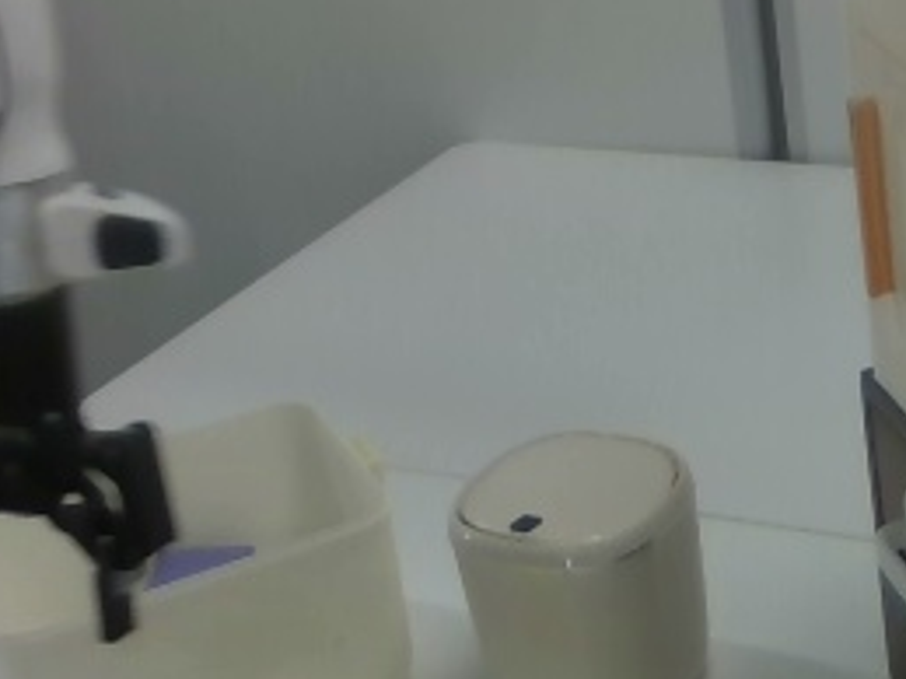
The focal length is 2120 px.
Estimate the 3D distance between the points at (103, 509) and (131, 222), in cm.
13.5
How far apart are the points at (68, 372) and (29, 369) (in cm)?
2.2
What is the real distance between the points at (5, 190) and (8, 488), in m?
0.145
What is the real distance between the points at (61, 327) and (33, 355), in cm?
2.1
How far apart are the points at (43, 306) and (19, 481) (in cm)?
8.0
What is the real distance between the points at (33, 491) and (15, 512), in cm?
2.2
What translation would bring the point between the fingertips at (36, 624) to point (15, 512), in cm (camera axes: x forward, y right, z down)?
-3.7, 0.2, -5.1
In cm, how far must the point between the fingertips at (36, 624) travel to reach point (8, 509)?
6.5
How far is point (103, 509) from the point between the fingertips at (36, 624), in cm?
7.4
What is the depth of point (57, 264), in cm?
92.3
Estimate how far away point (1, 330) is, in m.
0.924
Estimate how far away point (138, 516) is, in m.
0.960
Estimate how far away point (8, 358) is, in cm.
92.9
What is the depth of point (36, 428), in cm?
95.8
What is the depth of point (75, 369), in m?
0.963
